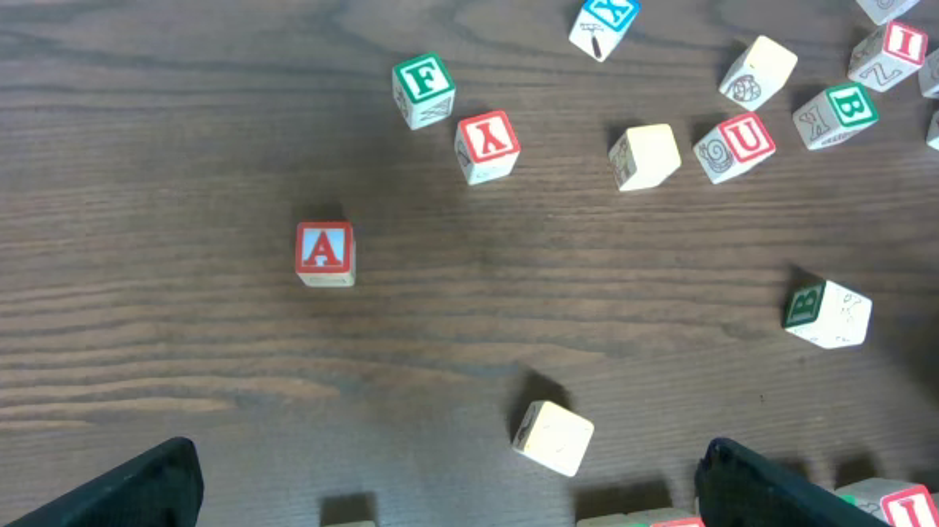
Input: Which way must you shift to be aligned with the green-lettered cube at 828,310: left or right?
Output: right
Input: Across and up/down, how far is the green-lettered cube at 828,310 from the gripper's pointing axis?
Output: 22.8 cm right, 7.4 cm down
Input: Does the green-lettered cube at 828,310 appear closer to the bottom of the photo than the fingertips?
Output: no
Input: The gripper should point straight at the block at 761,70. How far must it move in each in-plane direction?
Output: 21.1 cm right, 5.1 cm up
